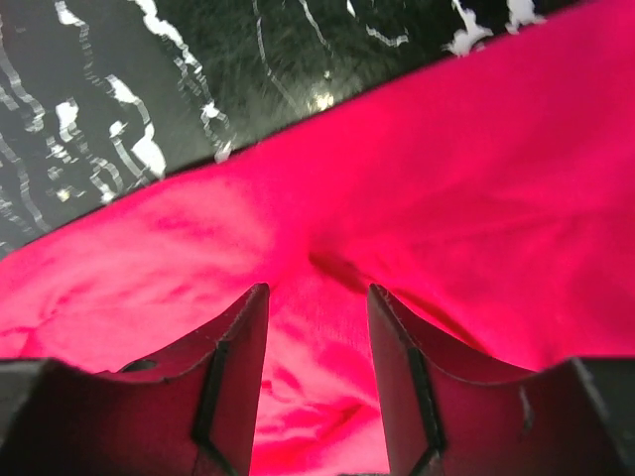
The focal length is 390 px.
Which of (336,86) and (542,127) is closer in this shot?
(542,127)

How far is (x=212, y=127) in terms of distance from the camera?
16.4 cm

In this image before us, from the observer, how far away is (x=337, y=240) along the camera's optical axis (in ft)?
0.532

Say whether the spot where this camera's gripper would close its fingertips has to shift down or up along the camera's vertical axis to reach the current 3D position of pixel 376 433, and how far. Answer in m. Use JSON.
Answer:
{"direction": "down", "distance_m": 0.083}

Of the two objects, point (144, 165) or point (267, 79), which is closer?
point (267, 79)

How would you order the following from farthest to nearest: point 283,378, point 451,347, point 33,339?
1. point 33,339
2. point 283,378
3. point 451,347

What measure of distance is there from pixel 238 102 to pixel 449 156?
84 millimetres

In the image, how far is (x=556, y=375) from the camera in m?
0.037

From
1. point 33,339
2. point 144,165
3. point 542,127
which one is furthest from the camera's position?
point 33,339

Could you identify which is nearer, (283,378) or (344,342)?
(344,342)

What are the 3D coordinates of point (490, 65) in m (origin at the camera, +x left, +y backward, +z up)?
(-0.049, -0.113, 0.052)

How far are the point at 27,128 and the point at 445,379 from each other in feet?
0.791

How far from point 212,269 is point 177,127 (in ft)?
0.234

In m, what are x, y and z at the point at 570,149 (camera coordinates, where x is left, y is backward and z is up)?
(-0.074, -0.115, 0.028)

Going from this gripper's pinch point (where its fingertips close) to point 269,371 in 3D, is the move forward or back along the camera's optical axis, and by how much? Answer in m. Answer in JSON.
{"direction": "forward", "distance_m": 0.083}

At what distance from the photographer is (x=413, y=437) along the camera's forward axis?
7.9cm

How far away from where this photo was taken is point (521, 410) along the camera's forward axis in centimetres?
4.3

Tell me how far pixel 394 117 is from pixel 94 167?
0.160 meters

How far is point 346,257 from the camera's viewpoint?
0.165 m

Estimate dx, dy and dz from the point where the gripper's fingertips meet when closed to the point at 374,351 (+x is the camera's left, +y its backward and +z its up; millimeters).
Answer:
(-20, 16, -18)

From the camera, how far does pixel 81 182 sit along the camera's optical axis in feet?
0.696

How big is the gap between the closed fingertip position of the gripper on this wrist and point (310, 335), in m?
0.042

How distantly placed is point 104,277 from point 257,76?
0.568 ft

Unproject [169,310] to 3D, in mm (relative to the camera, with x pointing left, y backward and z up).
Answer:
(96, -243, -43)

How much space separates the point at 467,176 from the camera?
0.130 metres

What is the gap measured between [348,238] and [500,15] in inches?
3.55

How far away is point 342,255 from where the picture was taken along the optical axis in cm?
16.5
